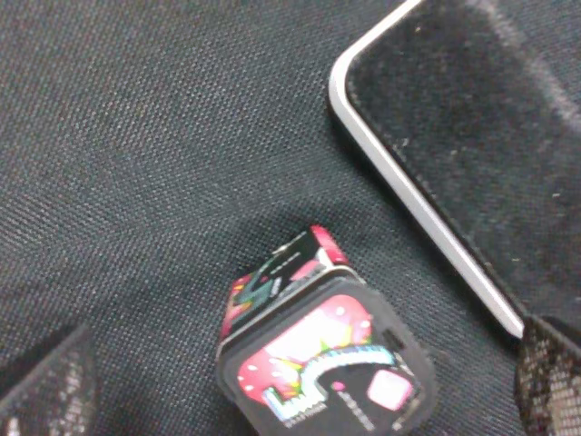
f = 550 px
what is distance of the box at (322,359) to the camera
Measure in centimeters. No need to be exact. Somewhere near 13cm.
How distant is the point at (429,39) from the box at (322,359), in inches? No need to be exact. ~4in
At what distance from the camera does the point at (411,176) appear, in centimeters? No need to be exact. I'd estimate 18cm.
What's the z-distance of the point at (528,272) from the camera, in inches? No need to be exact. About 7in.
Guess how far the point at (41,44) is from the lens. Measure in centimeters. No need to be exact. It's about 19cm away.
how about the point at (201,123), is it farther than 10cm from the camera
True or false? True.
